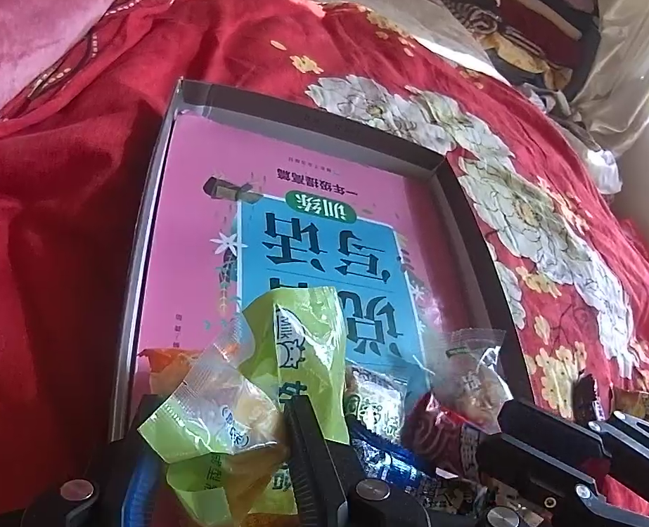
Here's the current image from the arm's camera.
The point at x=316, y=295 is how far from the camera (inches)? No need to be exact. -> 6 inches.
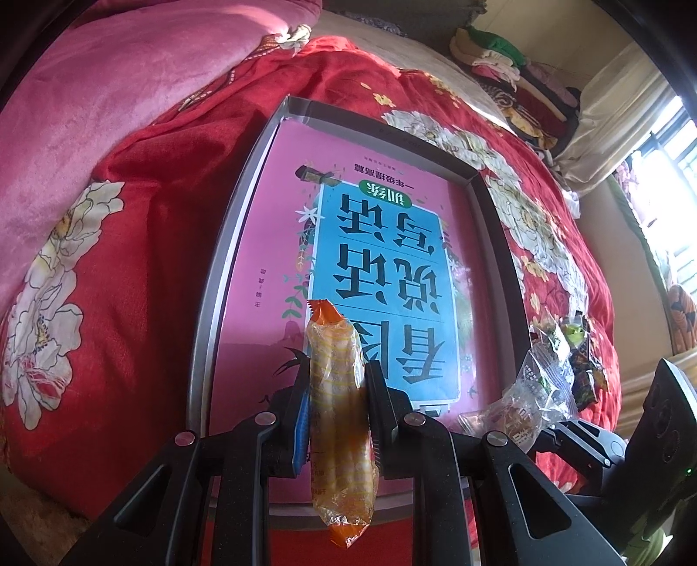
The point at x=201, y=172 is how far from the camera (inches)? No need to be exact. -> 6 inches.
